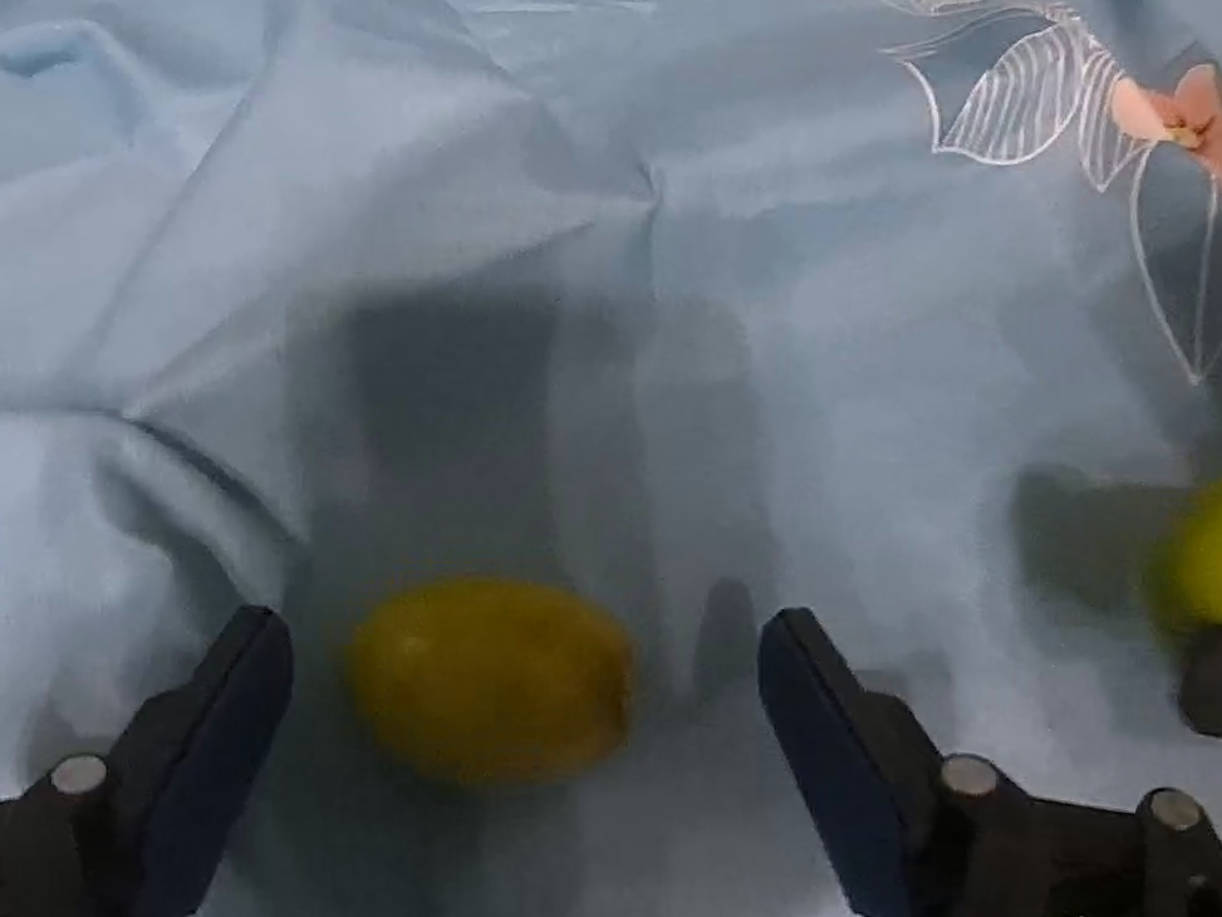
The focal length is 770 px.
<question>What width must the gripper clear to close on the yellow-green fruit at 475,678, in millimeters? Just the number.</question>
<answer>42</answer>
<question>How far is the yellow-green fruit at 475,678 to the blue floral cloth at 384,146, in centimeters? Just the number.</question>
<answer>11.4</answer>
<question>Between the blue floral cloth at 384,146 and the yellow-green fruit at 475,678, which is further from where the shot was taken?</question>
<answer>blue floral cloth</answer>
